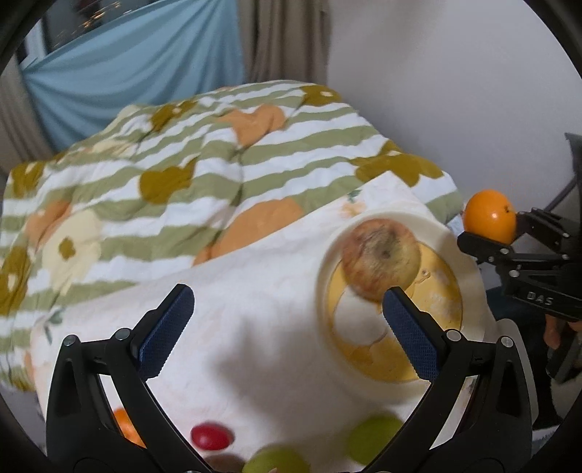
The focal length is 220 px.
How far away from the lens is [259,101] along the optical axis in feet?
2.621

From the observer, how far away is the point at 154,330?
66 millimetres

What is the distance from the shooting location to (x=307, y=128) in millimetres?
682

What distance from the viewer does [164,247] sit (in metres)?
0.383

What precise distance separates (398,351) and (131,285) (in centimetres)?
46.7

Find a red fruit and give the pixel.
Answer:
(211, 436)

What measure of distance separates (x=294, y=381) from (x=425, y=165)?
50.4cm

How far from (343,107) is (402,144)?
281 millimetres

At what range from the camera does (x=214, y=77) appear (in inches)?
41.58

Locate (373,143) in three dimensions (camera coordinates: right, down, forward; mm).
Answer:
(255, -241, 625)

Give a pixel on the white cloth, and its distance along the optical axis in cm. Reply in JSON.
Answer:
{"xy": [255, 309], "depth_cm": 20.0}

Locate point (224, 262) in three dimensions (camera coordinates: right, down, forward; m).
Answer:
(-0.073, 0.045, 0.241)

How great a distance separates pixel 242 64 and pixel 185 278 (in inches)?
49.32

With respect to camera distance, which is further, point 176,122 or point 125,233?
point 176,122

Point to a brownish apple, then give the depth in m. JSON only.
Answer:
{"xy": [380, 257], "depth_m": 0.164}

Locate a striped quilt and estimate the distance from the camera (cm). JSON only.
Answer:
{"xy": [182, 175], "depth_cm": 51.7}

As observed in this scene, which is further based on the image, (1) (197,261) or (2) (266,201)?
(2) (266,201)

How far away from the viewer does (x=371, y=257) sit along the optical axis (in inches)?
6.53

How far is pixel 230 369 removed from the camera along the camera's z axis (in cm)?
16.5

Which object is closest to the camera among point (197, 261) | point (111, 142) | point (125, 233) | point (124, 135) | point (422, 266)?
point (422, 266)

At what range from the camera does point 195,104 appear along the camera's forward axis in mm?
772

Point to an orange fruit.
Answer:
[126, 426]
